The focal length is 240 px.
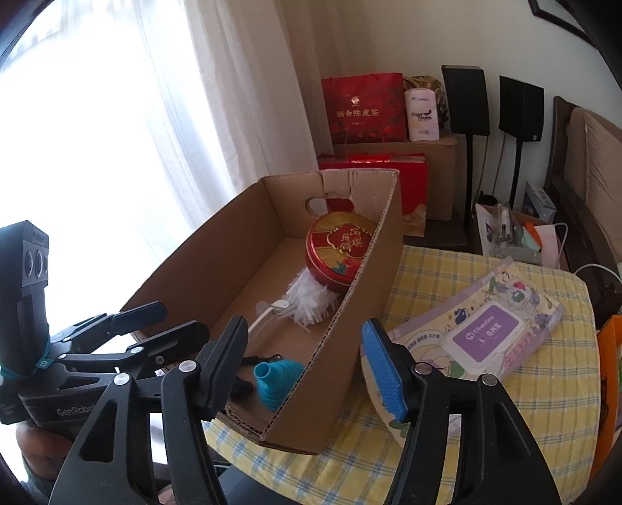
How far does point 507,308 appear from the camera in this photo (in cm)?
21.8

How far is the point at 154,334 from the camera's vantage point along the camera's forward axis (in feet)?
0.852

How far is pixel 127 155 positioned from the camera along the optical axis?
286 millimetres

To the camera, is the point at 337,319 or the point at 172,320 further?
the point at 172,320

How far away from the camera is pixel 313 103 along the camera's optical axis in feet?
1.893

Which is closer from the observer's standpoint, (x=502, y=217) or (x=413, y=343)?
(x=413, y=343)

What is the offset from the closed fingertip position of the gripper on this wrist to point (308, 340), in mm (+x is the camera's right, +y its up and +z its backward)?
(4, -71, -169)

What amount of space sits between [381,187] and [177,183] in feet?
1.104

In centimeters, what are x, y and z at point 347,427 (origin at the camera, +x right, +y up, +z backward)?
(4.5, -17.8, -20.1)

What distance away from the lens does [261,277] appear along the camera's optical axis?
0.421 metres

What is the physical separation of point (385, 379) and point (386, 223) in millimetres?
177

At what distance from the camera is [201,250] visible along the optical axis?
33.1 cm

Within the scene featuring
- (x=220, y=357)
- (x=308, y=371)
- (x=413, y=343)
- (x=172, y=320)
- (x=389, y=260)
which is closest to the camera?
(x=220, y=357)

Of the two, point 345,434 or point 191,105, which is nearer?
point 345,434

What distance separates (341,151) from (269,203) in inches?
13.68

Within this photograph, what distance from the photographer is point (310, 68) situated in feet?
1.640

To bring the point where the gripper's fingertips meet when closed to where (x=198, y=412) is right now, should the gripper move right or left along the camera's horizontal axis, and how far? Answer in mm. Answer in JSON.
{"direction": "left", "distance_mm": 33}

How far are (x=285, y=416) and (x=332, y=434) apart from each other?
13.5 centimetres

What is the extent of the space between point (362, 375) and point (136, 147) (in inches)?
18.53

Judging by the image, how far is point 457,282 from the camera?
0.304 m

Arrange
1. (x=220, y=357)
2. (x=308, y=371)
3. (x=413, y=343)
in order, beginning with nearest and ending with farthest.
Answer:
(x=220, y=357), (x=308, y=371), (x=413, y=343)

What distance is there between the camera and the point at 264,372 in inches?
8.15

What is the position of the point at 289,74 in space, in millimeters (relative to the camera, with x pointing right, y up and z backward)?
(-32, 386, -393)

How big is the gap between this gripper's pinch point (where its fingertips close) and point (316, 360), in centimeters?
2.5

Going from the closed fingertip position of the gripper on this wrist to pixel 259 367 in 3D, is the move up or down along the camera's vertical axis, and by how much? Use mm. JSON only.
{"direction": "down", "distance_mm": 67}

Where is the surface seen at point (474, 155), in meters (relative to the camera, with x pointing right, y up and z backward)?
(0.700, 0.424, -0.737)

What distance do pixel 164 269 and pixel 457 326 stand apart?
381 millimetres
